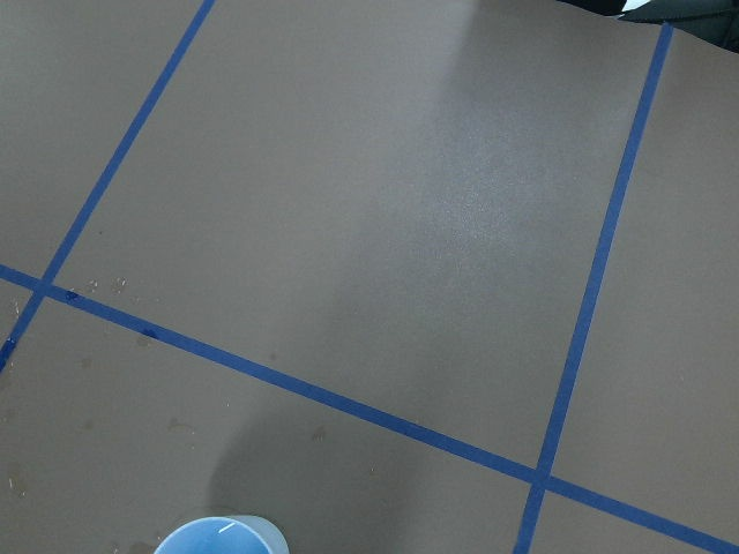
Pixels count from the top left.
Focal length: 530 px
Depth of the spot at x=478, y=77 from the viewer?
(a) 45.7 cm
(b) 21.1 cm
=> (a) 45.7 cm
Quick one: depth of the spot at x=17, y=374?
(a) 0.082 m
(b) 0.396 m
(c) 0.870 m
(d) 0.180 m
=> (b) 0.396 m
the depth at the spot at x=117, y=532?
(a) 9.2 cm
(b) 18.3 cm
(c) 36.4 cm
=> (c) 36.4 cm
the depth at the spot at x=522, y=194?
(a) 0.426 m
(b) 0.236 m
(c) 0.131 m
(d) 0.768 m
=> (a) 0.426 m
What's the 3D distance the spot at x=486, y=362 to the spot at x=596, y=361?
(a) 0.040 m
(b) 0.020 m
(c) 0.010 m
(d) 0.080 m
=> (d) 0.080 m
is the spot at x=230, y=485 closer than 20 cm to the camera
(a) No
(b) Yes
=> (a) No
